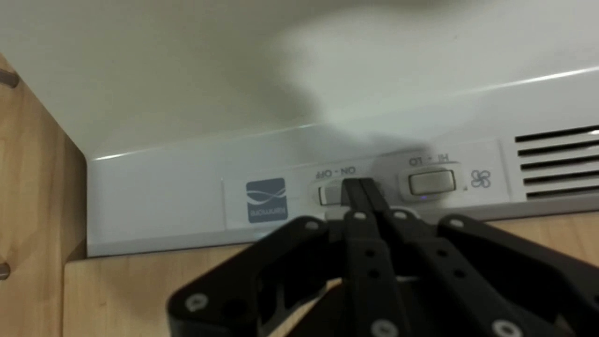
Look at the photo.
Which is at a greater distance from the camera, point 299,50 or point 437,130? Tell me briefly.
Point 437,130.
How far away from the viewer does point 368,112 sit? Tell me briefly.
I'd say 18.6 centimetres.
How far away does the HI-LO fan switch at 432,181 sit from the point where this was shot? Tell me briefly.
Estimated at 17.2 centimetres.
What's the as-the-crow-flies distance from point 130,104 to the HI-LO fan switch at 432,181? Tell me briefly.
approx 16.2 centimetres
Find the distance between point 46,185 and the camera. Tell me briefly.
22.4 centimetres.
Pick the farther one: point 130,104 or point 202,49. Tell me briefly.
That would be point 130,104.
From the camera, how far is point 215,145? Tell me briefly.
I'd say 20.9 centimetres.
